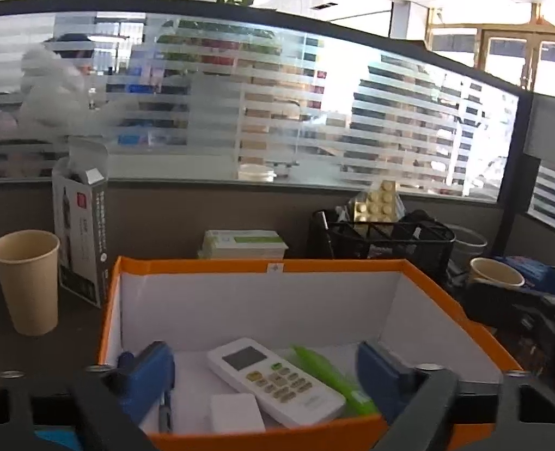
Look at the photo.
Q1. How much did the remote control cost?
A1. Can't tell from the photo.

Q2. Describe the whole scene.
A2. An open white box with an orange rim sits in front of the camera, holding a remote control, a small white block and a green object. Behind it are cups, cartons and a black basket on a dark surface. A low partition with striped glass runs across the back, with a bright indoor space beyond it.

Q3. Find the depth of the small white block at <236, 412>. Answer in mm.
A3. 289 millimeters, roughly.

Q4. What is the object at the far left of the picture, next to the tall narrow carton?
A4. It is a light brown paper cup.

